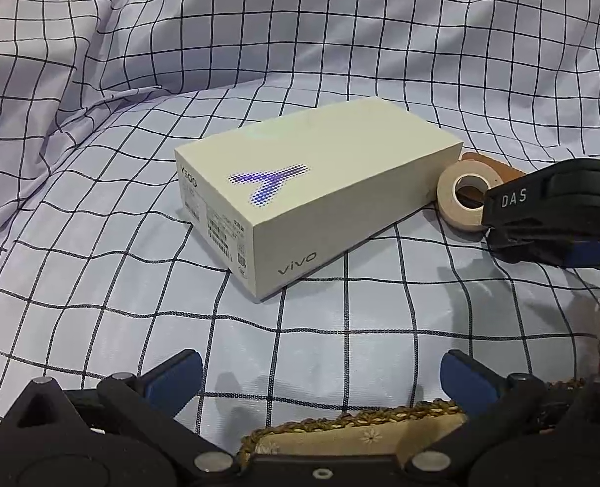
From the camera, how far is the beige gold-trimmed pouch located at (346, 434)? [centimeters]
Approx. 13.8 cm
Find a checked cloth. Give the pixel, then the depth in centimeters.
(172, 68), 37.1 cm
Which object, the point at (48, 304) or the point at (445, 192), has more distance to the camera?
The point at (445, 192)
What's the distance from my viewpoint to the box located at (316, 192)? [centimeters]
Approx. 17.5 cm
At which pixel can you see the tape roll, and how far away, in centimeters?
(462, 202), 23.9 cm
